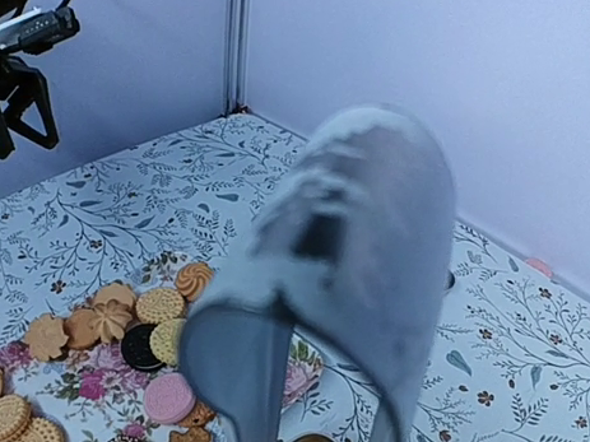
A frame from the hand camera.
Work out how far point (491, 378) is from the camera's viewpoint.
36.2 cm
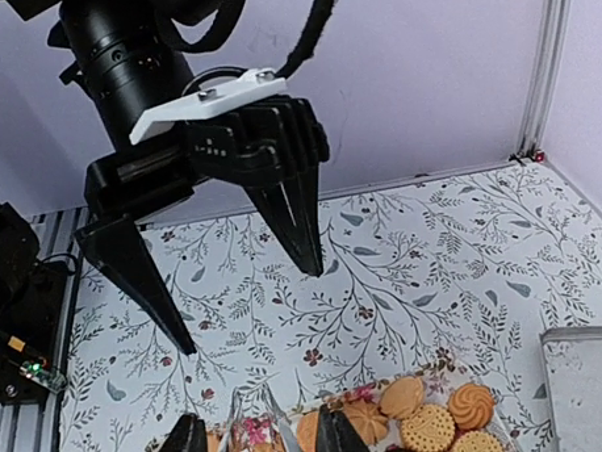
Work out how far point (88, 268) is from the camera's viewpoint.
50.6 cm
